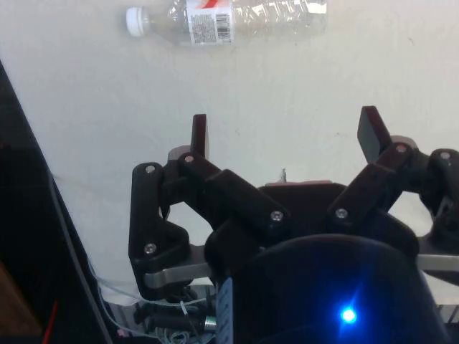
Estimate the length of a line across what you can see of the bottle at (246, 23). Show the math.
Actual span ≈ 22.6 cm
Edge pixels: (126, 23), (325, 23)
Span in the image = 325 - 126 = 199 px
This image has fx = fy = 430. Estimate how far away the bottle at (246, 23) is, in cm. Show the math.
Depth = focal length × actual span / span in the image = 430 × 22.6 / 199 = 48.8 cm
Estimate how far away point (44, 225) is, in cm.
184.0
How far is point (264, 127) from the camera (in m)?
0.653
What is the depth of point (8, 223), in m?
1.830
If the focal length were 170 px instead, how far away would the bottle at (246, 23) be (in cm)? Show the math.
Depth = focal length × actual span / span in the image = 170 × 22.6 / 199 = 19.3 cm
